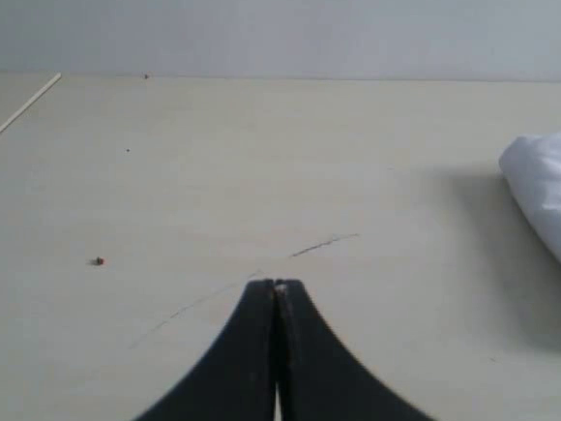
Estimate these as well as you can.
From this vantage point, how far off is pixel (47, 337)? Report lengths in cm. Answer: 31.8 cm
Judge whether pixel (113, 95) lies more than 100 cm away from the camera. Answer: nope
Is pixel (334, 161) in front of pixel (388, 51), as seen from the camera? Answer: yep
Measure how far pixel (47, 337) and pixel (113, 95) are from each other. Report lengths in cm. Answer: 39.3 cm
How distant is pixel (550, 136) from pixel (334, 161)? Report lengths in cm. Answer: 19.3 cm
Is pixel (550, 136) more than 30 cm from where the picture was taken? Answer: yep
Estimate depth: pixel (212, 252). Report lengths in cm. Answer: 38.2 cm
